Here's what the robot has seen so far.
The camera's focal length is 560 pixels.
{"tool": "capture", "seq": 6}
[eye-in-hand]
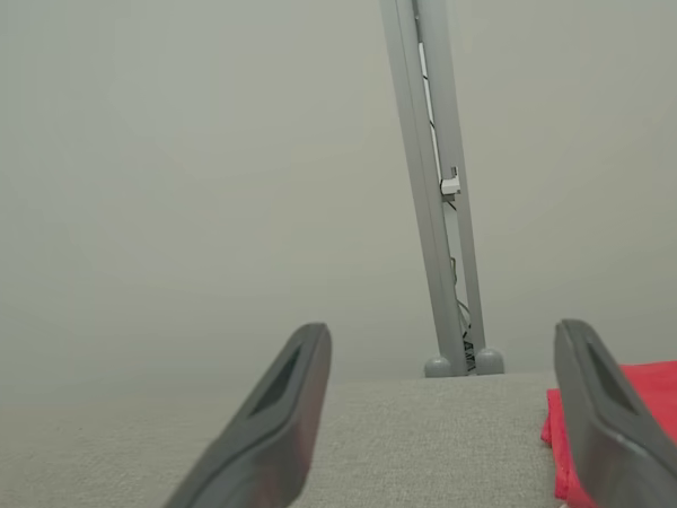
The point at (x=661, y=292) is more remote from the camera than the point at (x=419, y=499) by 33.1 centimeters.
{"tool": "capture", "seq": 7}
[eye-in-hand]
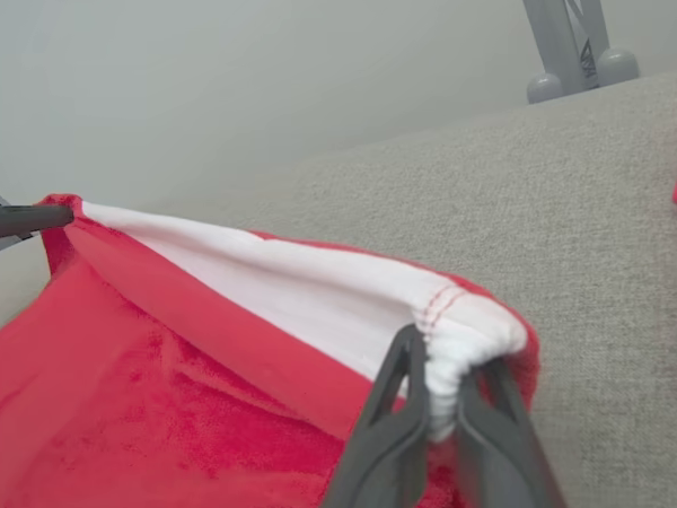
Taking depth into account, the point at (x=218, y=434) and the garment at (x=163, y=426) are 2.2 centimeters apart.
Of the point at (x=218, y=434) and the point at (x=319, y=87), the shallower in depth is the point at (x=218, y=434).
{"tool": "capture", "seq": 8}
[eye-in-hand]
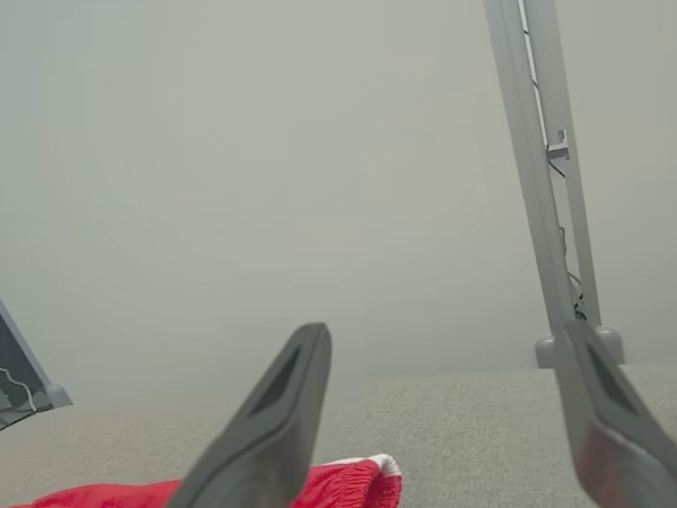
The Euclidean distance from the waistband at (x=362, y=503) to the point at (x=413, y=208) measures 46.7 centimeters.
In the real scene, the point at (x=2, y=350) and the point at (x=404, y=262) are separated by 113.1 centimeters, point to point.
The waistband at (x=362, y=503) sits 27.9 centimeters from the camera.
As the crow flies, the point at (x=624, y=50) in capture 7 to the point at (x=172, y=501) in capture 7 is 54.2 centimeters.
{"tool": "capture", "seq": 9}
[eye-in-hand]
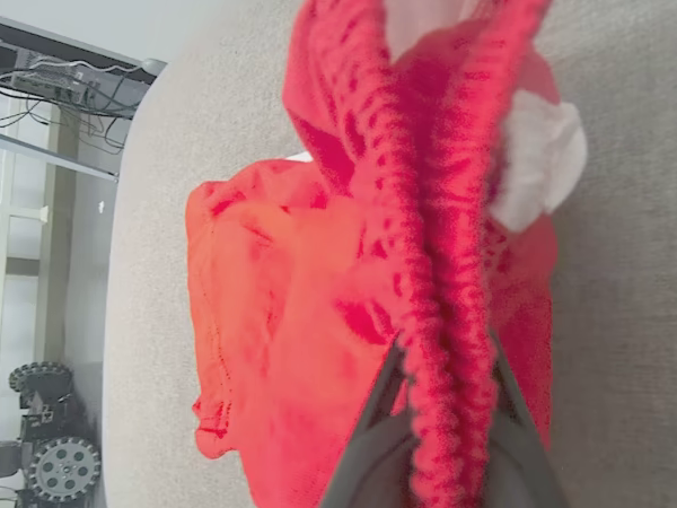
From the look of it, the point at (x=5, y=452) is 168.7 centimeters from the camera.
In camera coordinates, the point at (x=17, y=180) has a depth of 212.8 centimeters.
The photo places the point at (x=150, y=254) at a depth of 49.9 centimeters.
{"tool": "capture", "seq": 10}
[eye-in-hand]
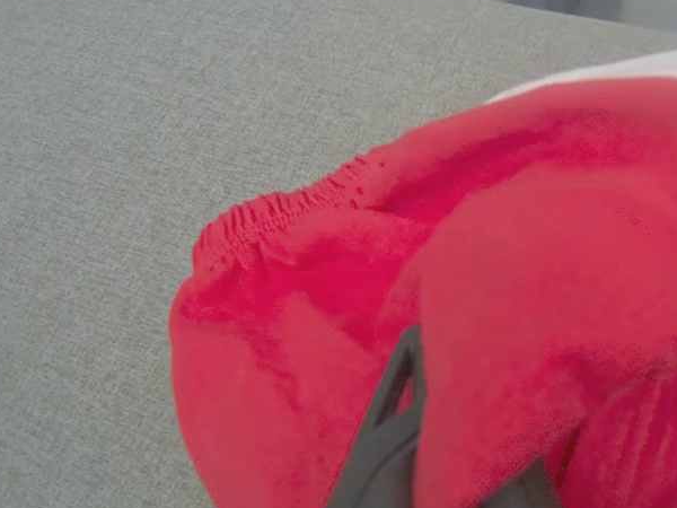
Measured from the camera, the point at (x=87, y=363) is 22.2 centimeters away.
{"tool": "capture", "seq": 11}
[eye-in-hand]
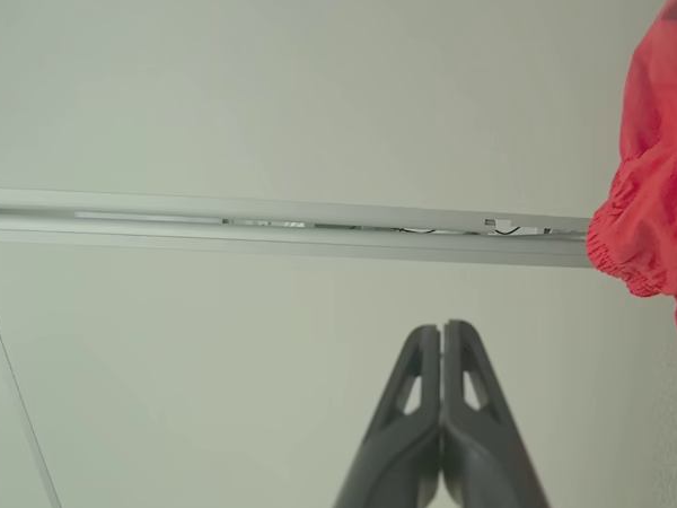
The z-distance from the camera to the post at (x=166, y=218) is 76.2 centimeters.
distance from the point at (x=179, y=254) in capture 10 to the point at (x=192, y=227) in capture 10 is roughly 1.3 centimeters
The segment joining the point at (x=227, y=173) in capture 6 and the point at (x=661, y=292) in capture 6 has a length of 57.9 centimeters.
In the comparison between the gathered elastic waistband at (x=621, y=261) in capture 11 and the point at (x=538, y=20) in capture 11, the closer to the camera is the gathered elastic waistband at (x=621, y=261) in capture 11.
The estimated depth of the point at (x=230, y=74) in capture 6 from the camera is 69.6 centimeters.
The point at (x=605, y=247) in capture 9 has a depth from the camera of 14.2 centimeters.
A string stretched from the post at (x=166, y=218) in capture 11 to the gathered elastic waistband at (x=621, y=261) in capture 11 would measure 62.1 centimeters.
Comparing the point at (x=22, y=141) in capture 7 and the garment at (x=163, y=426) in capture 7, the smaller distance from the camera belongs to the garment at (x=163, y=426) in capture 7.
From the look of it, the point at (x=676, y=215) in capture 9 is 12.6 centimeters from the camera.
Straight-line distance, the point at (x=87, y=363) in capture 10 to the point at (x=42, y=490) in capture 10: 4.4 centimeters.
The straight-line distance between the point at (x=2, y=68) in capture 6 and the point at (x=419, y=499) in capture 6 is 73.1 centimeters.
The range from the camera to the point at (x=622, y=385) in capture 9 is 13.3 centimeters.
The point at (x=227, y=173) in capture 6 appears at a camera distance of 74.5 centimeters.
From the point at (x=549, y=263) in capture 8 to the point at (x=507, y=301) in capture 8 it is 7.7 centimeters.
